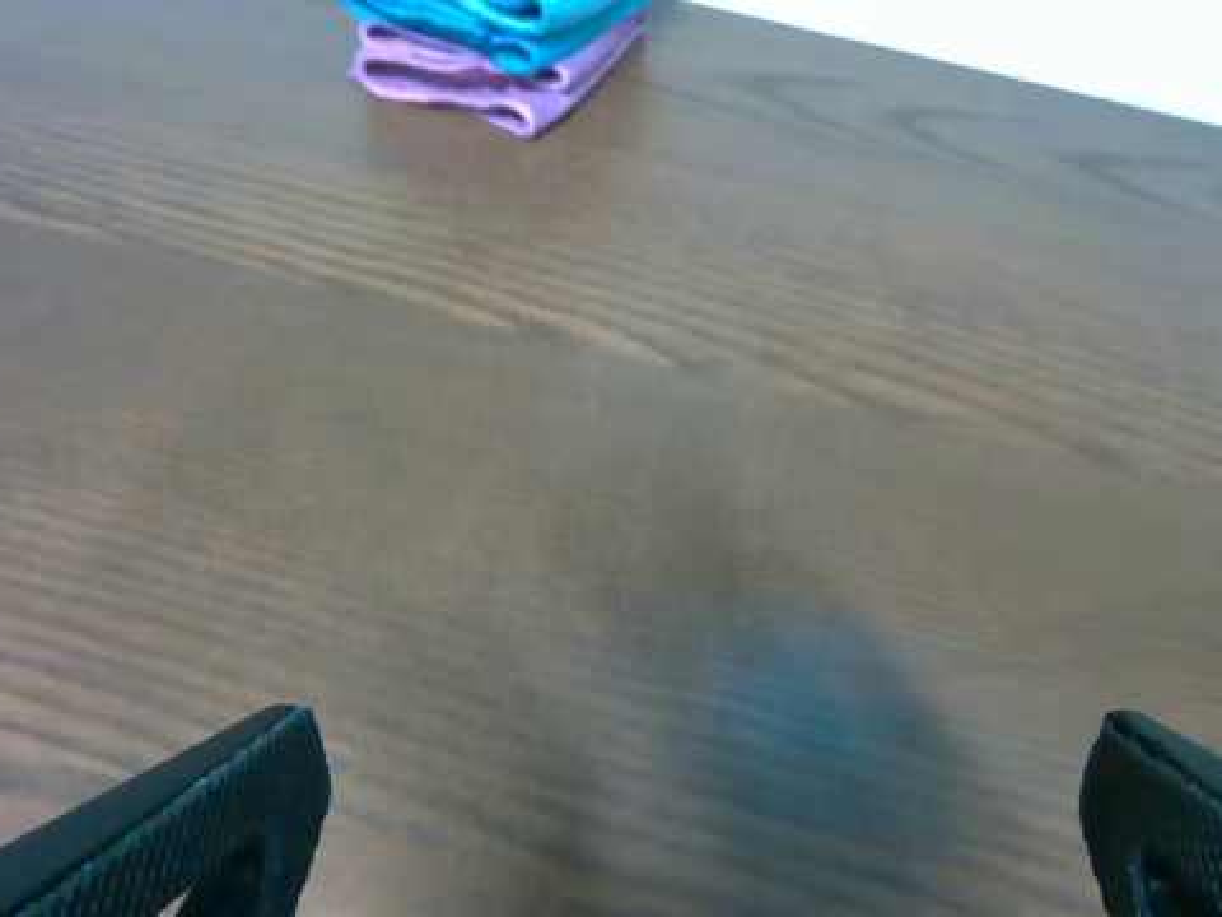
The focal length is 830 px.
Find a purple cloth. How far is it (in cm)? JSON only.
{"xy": [413, 67], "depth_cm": 40.5}
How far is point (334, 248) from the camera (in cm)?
33.4
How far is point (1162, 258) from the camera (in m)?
0.431
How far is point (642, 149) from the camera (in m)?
0.420
